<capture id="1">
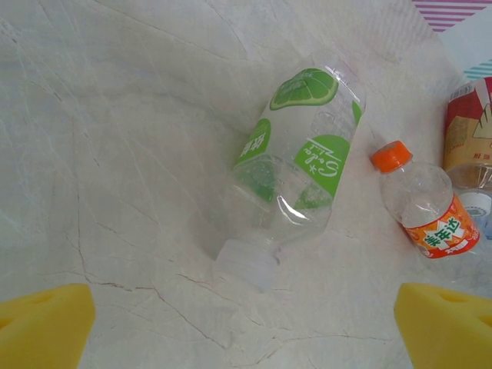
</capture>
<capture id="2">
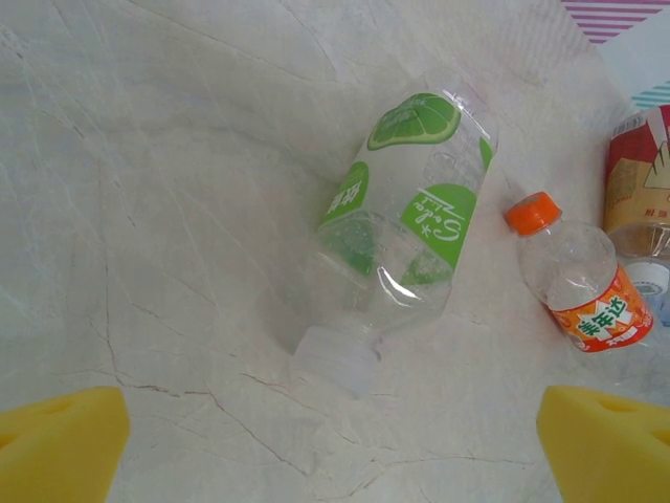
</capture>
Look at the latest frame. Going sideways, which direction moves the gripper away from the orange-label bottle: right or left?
left
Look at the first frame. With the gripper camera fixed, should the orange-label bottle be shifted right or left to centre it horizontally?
left
